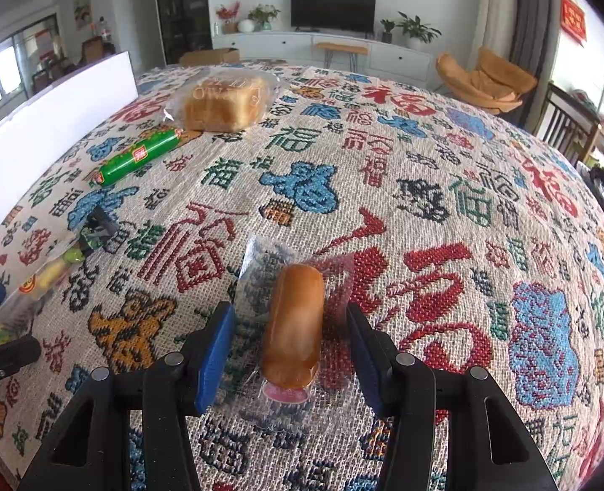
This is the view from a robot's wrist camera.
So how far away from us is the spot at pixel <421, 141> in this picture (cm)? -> approx. 24.0 centimetres
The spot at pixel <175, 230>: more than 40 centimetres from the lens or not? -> no
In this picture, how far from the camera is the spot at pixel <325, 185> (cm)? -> approx. 18.6 centimetres
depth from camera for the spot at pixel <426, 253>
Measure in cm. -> approx. 15.0 centimetres
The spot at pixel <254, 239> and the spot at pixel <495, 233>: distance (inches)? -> approx. 7.2 inches
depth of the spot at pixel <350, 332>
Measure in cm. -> approx. 10.3 centimetres
